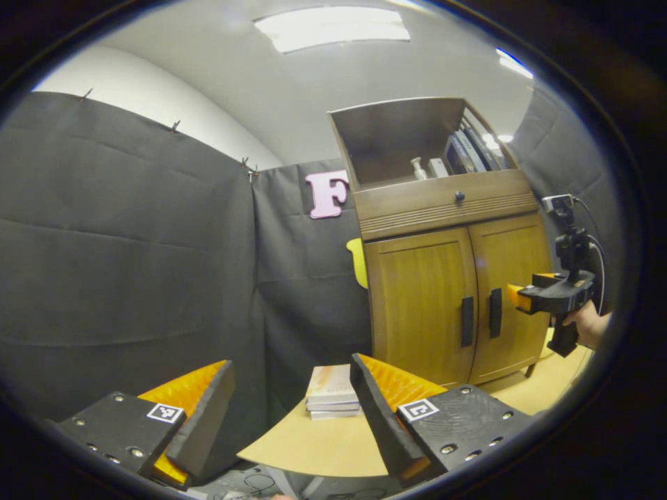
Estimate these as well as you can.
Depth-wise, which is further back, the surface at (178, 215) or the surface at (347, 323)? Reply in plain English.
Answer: Of the surface at (178, 215) and the surface at (347, 323), the more distant from the viewpoint is the surface at (347, 323).
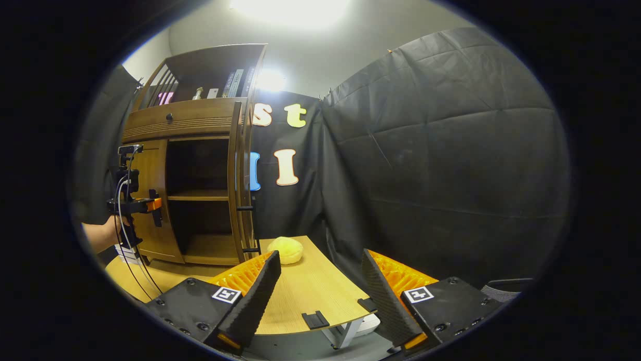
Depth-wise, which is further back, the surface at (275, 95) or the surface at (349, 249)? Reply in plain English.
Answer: Of the surface at (275, 95) and the surface at (349, 249), the more distant from the viewpoint is the surface at (275, 95).
